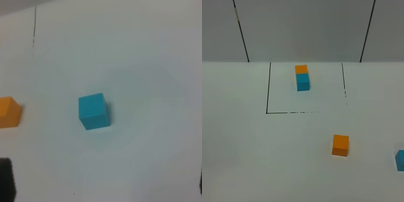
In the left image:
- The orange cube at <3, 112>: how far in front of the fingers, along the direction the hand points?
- 28.3 centimeters.
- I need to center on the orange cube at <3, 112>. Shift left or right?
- Left.
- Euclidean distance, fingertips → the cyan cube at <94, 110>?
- 24.6 centimeters.
